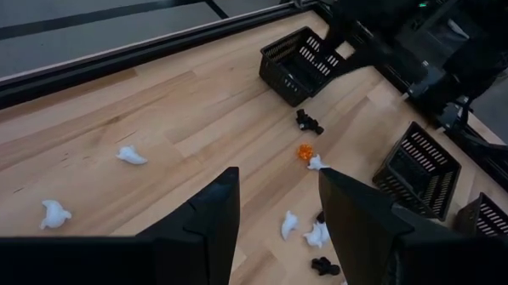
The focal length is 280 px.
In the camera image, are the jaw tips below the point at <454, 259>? no
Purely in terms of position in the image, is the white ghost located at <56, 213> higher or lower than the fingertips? lower
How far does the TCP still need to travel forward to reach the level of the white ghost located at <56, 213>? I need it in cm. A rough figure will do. about 12 cm
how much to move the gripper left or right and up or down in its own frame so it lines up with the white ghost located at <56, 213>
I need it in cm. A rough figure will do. 20 cm to the left, 10 cm down
